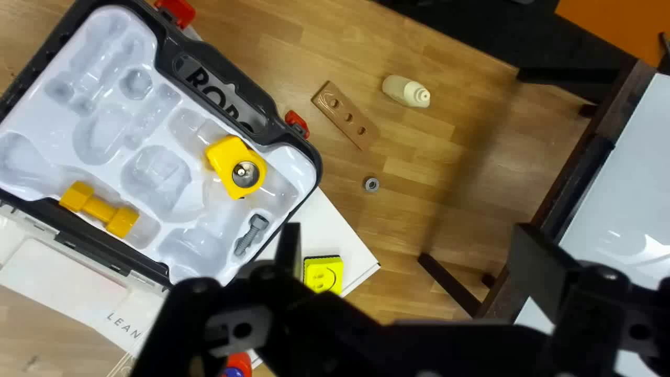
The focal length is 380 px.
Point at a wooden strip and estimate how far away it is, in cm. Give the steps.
Pixel: (331, 101)
Endpoints: (320, 90), (373, 142)
Size in pixels = √((373 - 320)² + (142 - 90)²) = 74 px
Real size ≈ 11.8 cm
Depth = focal length × real size / size in pixels = 380 × 11.8 / 74 = 60.6 cm
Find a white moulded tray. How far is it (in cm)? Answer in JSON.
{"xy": [103, 127], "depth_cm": 38.2}
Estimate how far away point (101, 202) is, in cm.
38.6
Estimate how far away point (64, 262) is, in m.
0.433
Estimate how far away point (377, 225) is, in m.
0.668
